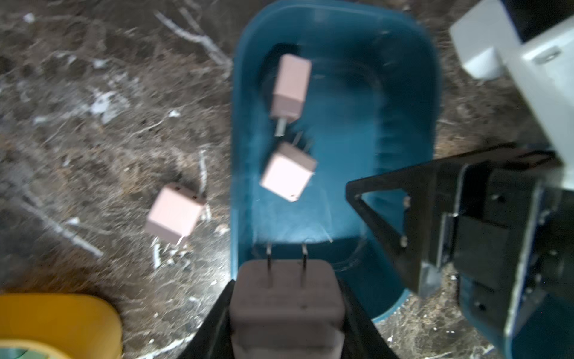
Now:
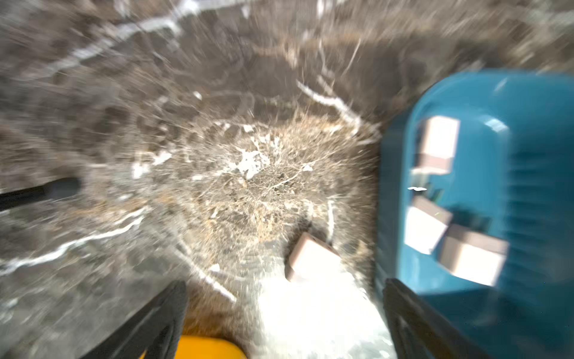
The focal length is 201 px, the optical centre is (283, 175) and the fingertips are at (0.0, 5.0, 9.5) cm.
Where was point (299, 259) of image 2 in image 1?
[154, 208]
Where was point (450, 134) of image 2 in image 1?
[302, 75]
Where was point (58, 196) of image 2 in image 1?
out of view
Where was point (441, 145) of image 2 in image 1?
[294, 87]
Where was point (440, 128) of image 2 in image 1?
[292, 68]
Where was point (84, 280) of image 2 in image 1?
out of view
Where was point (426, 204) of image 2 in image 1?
[290, 150]
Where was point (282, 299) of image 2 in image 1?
[154, 252]
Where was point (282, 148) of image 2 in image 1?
[143, 89]
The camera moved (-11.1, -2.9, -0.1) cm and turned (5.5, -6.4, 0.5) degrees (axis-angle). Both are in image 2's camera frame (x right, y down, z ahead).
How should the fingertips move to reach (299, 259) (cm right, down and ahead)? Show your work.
Match in image 1: (154, 208)
Lens distortion: small
Without the rotation = (154, 208) rotated by (-5.5, 6.4, -0.5) degrees = (182, 226)
Disparity in x = 182 - 299 = -117 px
Pixels from centre = 182 - 283 = -101 px
Depth = (focal length · move right - pixels from centre · move ahead) / disparity = (201 · (-11.1) - (-101) · (-0.1)) / (-117) = (-2231.1 - 10.1) / (-117) = -2241.2 / (-117) = 19.2 cm
Right of the camera ≈ 1.5 cm
Down from the camera ≈ 7.5 cm
From the fingertips = (right, down, depth) - fingertips = (1.5, 7.5, 19.2) - (0.0, 5.0, 9.5) = (1.5, 2.5, 9.7) cm
Would closing now pinch that exact spot? no
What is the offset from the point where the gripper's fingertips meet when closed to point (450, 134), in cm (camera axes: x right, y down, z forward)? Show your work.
Match in image 1: (302, 75)
Lens distortion: small
Without the rotation = (302, 75) rotated by (-5.5, 6.4, -0.5) degrees = (323, 96)
Disparity in x = 323 - 450 = -127 px
Pixels from centre = 323 - 283 = 40 px
Depth = (focal length · move right - pixels from centre · move ahead) / disparity = (201 · (-11.1) - 40 · (-0.1)) / (-127) = (-2231.1 - (-4)) / (-127) = -2227.1 / (-127) = 17.5 cm
Right of the camera ≈ 14.6 cm
Down from the camera ≈ -3.4 cm
From the fingertips = (right, down, depth) - fingertips = (14.6, -3.4, 17.5) - (0.0, 5.0, 9.5) = (14.6, -8.4, 8.0) cm
Would closing now pinch that exact spot? no
